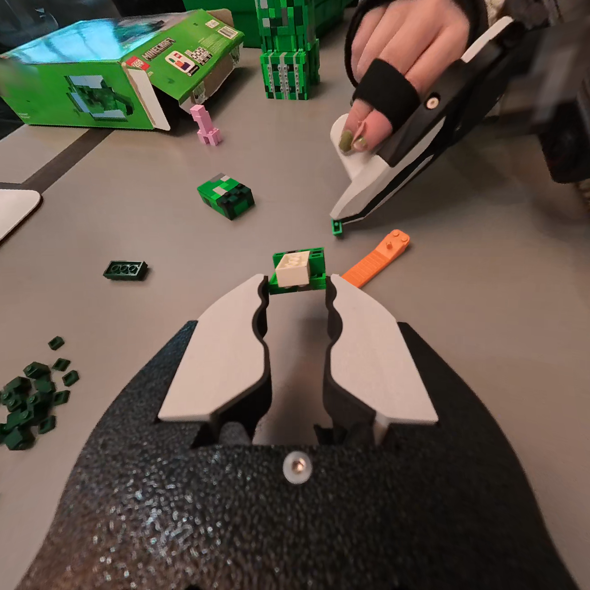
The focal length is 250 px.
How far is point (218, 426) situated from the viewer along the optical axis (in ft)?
0.208

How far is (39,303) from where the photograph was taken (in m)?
0.212

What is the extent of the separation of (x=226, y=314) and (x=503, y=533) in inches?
3.54

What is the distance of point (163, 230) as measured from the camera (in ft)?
0.807

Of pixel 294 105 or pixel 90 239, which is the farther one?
pixel 294 105

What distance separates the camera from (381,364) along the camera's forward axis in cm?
7.7

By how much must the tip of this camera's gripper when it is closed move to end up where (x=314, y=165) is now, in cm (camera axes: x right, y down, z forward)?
(2.1, -13.6, 13.3)

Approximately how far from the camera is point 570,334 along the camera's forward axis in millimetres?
155

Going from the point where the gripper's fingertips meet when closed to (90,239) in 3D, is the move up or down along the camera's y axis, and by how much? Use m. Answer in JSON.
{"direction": "up", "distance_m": 0.046}

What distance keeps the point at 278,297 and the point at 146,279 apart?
11.9 cm

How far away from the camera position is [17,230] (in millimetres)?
269

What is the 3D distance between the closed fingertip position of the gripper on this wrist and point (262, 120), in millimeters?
310

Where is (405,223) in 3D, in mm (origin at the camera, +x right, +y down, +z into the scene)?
(98, -64, 219)

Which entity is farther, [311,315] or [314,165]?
[314,165]

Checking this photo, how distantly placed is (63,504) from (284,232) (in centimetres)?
20.9

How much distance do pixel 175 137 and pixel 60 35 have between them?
298 millimetres

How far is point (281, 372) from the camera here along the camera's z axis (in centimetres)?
16.2

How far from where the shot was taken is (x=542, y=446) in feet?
0.421

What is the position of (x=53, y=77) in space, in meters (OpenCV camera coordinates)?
(-0.323, -0.290, 0.331)

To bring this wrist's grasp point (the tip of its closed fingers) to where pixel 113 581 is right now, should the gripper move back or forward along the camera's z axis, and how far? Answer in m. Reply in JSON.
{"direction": "back", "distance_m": 0.107}

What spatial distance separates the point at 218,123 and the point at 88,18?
139.43 inches

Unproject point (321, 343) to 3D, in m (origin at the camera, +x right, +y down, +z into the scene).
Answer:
(0.018, 0.033, 0.169)

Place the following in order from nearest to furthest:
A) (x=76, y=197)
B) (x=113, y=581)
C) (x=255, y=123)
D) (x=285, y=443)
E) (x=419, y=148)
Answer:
(x=113, y=581) < (x=285, y=443) < (x=419, y=148) < (x=76, y=197) < (x=255, y=123)

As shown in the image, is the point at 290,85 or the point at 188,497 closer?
the point at 188,497

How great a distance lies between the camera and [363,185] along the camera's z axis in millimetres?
177

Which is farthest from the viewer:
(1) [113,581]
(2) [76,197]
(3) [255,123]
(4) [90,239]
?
(3) [255,123]
